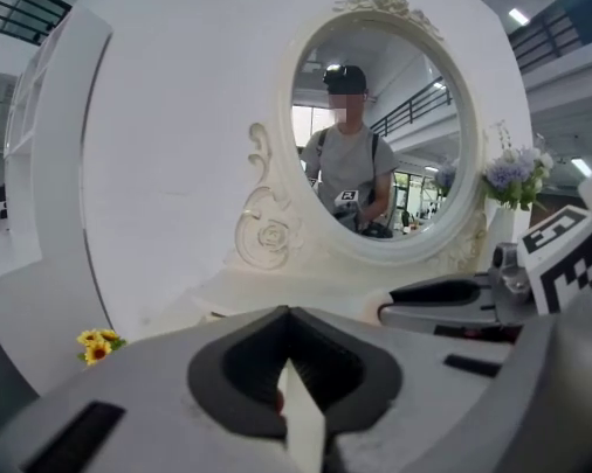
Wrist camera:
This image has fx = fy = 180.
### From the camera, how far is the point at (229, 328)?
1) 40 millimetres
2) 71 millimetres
2

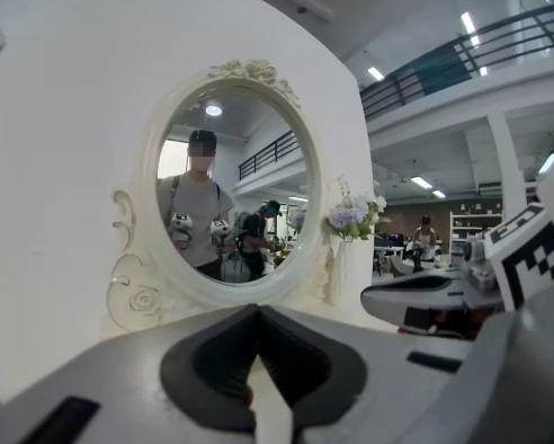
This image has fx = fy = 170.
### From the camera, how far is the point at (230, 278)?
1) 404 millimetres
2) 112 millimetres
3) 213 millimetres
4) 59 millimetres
1

